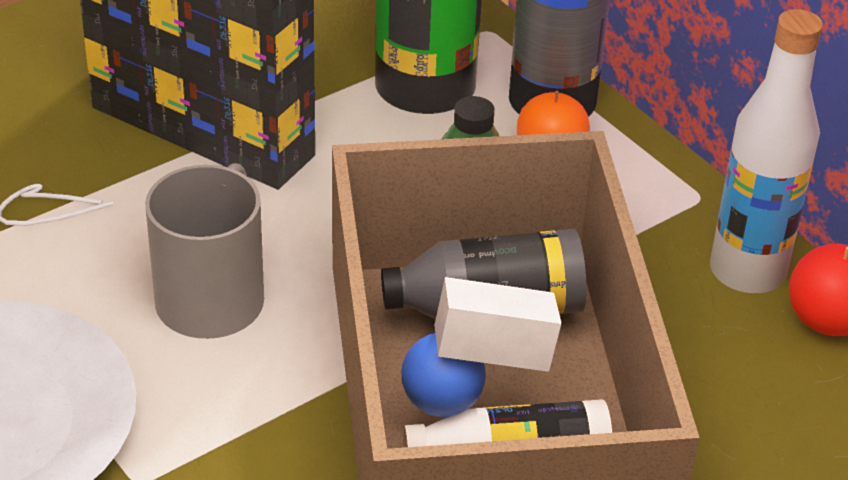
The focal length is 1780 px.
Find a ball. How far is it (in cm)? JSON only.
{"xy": [440, 380], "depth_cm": 116.7}
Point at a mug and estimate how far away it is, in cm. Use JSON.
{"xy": [210, 267], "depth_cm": 125.5}
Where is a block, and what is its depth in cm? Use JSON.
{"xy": [497, 324], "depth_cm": 114.9}
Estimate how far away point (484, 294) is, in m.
1.17
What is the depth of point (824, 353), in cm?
131.2
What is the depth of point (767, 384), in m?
1.29
